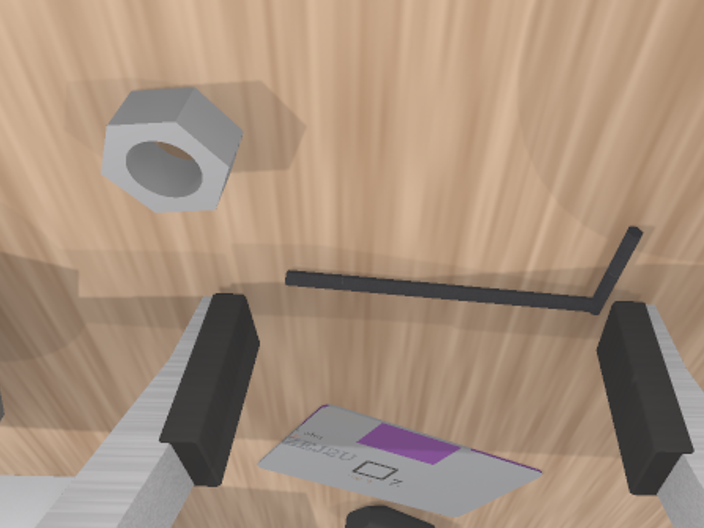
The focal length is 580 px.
nearest to the jaws — the nut located at 158,166 or the hex key located at 477,292?
1. the nut 2. the hex key
=> 2
In image terms, is the card located at 394,464 left of the end effector?
1. No 2. Yes
=> 2
